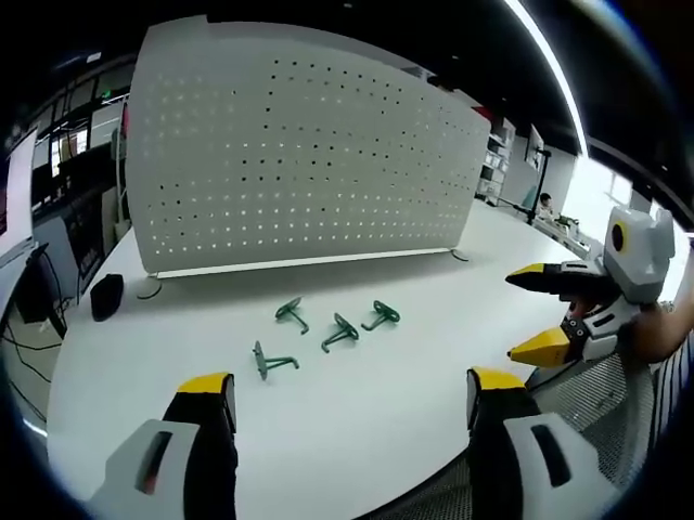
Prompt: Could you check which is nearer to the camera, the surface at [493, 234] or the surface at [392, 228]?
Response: the surface at [392, 228]

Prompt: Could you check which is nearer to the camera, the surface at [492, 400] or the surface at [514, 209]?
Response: the surface at [492, 400]

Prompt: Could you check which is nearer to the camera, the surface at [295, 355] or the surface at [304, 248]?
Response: the surface at [295, 355]

